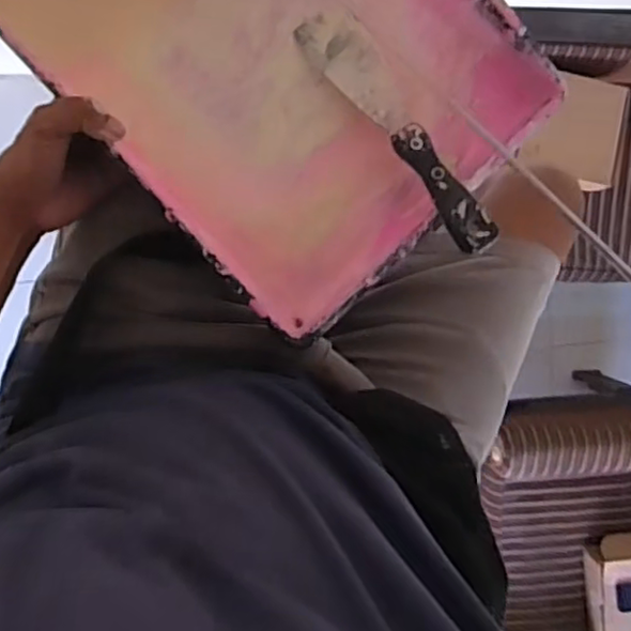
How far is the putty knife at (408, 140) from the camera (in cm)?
48.4
